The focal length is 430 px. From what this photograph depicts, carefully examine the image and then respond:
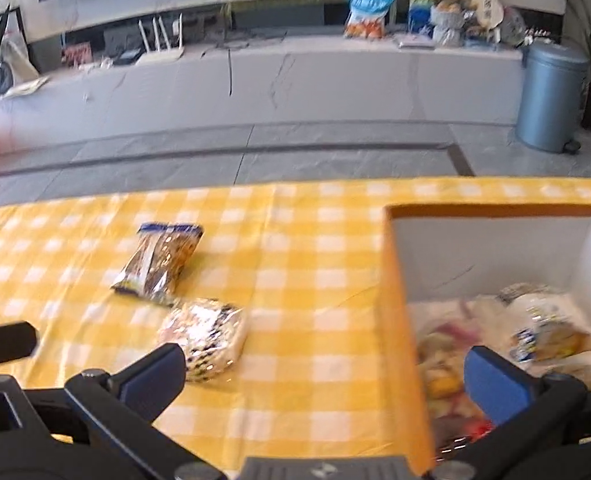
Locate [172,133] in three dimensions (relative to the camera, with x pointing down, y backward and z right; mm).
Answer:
(-441, -1729, -518)

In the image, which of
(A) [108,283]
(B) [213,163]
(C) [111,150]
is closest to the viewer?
(A) [108,283]

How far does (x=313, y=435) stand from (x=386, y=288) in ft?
0.424

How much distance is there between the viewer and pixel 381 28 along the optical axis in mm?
1598

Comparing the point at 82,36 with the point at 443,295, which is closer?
the point at 443,295

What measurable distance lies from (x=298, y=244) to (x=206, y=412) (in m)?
0.222

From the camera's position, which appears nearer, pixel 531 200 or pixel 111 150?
pixel 531 200

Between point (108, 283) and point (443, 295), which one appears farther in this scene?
point (108, 283)

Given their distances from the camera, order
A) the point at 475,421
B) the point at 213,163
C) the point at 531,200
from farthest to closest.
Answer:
the point at 213,163
the point at 531,200
the point at 475,421

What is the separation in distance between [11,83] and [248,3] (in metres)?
1.220

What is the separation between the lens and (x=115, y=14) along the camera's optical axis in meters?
1.658

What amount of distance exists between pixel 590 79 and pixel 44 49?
2610mm

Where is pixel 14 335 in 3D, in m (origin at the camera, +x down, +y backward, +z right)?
(0.045, -0.173, -0.135)

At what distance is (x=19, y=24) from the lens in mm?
1635

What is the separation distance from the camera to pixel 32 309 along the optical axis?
17.19 inches

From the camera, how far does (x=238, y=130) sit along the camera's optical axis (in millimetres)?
1695

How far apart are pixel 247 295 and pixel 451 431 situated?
0.246 meters

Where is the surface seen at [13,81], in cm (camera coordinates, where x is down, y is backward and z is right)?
(-77.4, -170.7, -140.1)

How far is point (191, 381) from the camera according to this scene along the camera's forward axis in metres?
0.353

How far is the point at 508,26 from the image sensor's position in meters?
1.509

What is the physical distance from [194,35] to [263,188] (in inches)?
56.25

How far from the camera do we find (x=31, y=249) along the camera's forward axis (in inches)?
20.59

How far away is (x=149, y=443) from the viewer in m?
0.065
